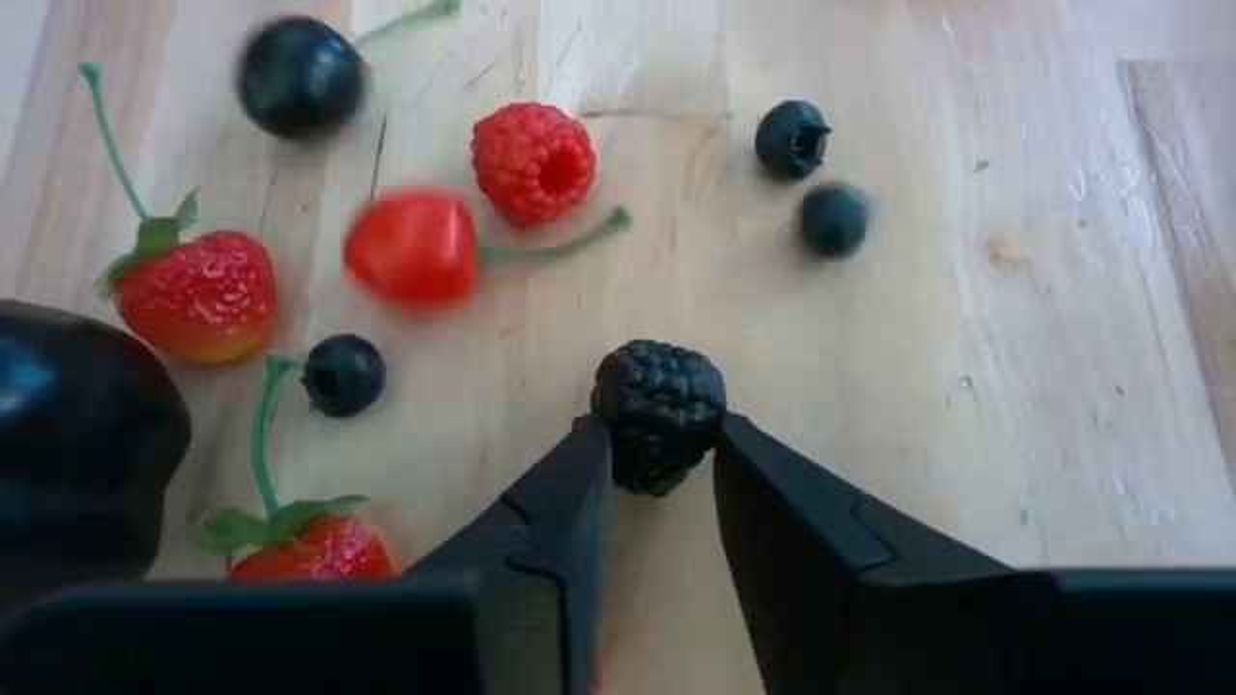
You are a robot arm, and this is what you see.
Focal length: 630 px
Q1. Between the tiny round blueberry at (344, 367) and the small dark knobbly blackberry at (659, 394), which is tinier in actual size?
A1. The tiny round blueberry

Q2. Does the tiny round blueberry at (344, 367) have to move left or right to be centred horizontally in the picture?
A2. Right

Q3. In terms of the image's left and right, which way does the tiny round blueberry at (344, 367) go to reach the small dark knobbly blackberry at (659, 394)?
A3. Right

